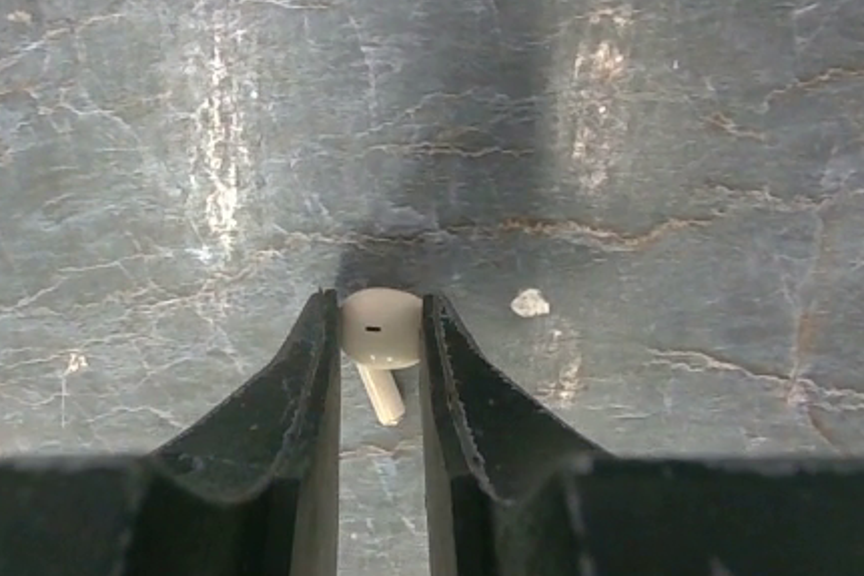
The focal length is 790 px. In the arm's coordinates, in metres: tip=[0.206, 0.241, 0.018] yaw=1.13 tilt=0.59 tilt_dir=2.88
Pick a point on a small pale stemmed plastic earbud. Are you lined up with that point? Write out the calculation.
Small pale stemmed plastic earbud: pixel (377, 324)
Going straight down, the gripper lands at: (385, 313)
Gap right in the picture ≈ -0.002 m
Gap up in the picture ≈ -0.001 m
Picture right, in the arm's axes = (cos(yaw), sin(yaw)) = (cos(1.13), sin(1.13)) = (0.427, 0.904)
Picture up, in the arm's axes = (-sin(yaw), cos(yaw)) = (-0.904, 0.427)
Move = gap right × picture right + gap up × picture up = -0.002 × (0.427, 0.904) + (-0.001) × (-0.904, 0.427) = (0.000, -0.002) m
Goal = tip + move = (0.206, 0.241) + (0.000, -0.002) = (0.206, 0.239) m
Length of the move = √(0.000² + (-0.002)²) = 0.002 m
Lined up (within 0.02 m)? 0.002 < 0.02, so yes
